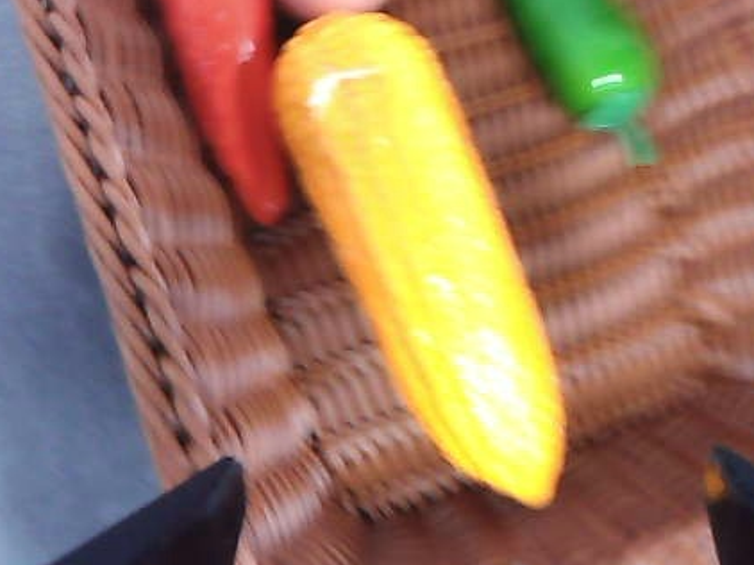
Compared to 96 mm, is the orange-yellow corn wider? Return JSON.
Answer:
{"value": false}
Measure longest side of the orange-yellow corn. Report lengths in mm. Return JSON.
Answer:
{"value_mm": 140}
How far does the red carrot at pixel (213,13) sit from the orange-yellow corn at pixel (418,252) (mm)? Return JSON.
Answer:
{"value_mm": 89}
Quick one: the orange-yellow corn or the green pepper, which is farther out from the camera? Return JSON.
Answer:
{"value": "green pepper"}
